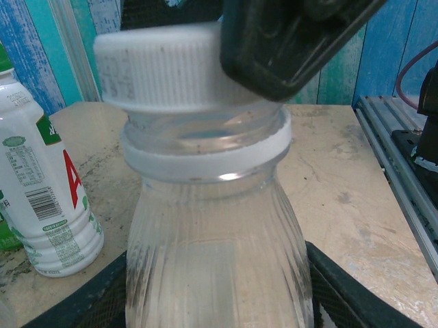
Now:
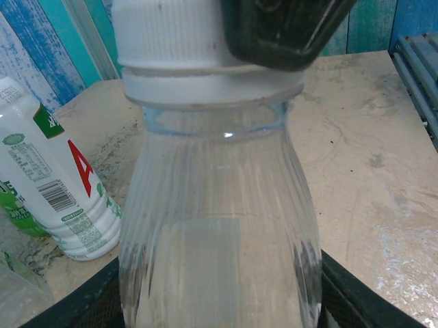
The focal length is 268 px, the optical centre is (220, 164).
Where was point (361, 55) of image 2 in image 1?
[329, 106]
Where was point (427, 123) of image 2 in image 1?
[384, 169]
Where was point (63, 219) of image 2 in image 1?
[44, 228]
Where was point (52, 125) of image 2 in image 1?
[51, 133]
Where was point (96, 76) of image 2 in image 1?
[77, 96]
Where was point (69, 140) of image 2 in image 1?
[64, 150]
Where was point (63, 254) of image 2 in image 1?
[30, 270]
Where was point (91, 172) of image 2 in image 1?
[79, 184]
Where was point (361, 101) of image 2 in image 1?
[330, 145]
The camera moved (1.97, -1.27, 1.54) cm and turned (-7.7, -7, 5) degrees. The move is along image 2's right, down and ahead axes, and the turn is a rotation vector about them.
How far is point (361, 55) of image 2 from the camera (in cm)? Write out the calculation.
Match in image 1: (329, 106)
Lens distortion: small
Corrected for the turn = (329, 106) rotated by (7.7, 7, -5) degrees = (367, 50)
Parallax in x = 367 − 361 = 6 px, too small to triangulate
Estimated depth ≈ 51.0 cm
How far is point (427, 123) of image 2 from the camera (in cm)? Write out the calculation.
Match in image 1: (384, 169)
Lens distortion: small
Corrected for the turn = (384, 169) rotated by (7.7, 7, -5) degrees = (433, 114)
Parallax in y = 114 − 123 = -9 px, too small to triangulate
Estimated depth ≈ 33.1 cm
